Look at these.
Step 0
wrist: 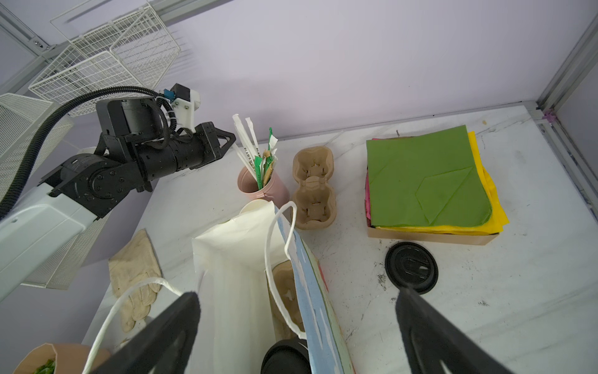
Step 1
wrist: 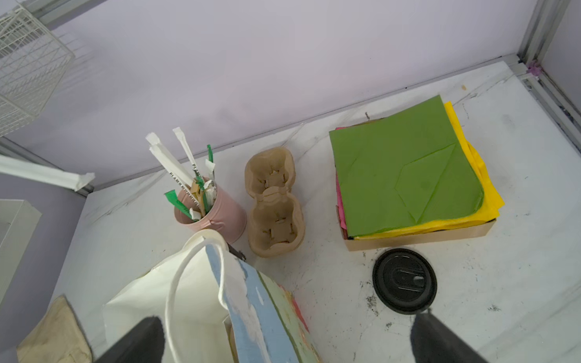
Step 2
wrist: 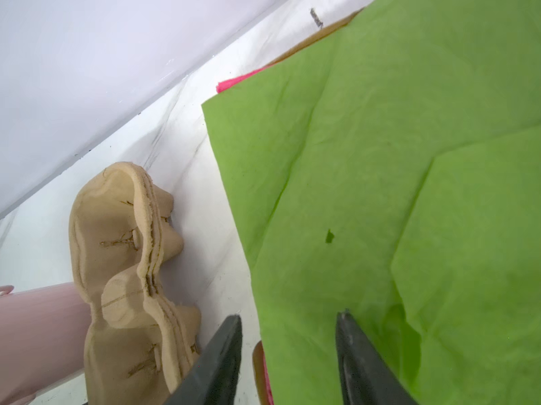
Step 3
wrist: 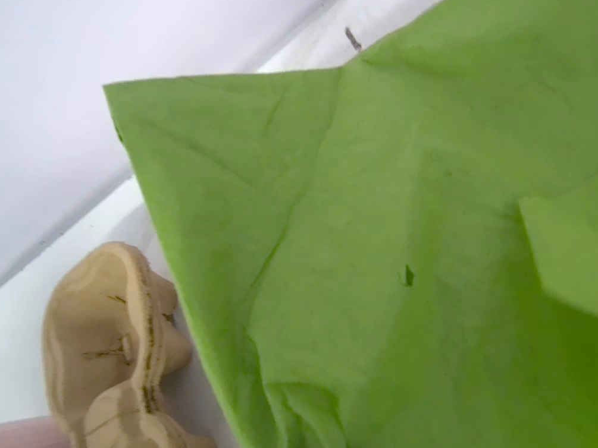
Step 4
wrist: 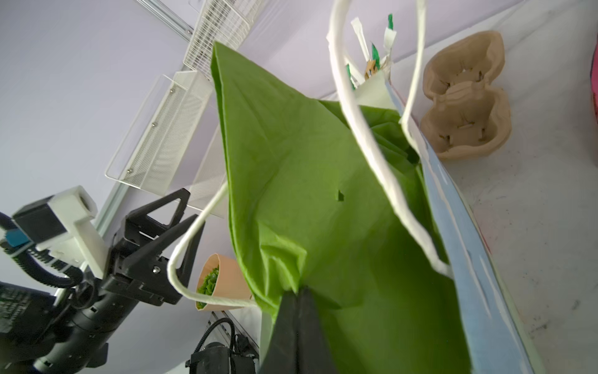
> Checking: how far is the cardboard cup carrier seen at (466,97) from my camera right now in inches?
12.5
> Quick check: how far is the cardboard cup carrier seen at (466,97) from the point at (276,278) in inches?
15.1
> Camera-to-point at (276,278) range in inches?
3.5
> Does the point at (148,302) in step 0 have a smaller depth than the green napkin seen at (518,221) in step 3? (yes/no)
no
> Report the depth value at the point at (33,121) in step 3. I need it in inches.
13.3
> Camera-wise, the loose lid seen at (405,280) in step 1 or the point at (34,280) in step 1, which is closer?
loose lid seen at (405,280) in step 1
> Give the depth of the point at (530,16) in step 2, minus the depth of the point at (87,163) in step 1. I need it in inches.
-25.9
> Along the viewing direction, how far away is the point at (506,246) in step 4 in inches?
10.3
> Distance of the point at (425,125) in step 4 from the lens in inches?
13.7
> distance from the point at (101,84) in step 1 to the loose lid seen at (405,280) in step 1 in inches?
26.2
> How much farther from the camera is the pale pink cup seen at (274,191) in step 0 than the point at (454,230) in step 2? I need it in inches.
16.0
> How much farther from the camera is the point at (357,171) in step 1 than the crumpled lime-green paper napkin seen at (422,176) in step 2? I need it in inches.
14.5
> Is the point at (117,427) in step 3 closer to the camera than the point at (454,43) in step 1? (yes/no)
yes
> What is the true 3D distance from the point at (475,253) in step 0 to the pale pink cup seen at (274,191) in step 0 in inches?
16.1
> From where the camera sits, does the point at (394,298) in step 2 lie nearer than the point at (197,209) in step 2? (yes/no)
yes
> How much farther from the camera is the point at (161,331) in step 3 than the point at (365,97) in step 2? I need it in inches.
5.3
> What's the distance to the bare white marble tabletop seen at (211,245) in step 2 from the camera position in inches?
8.5
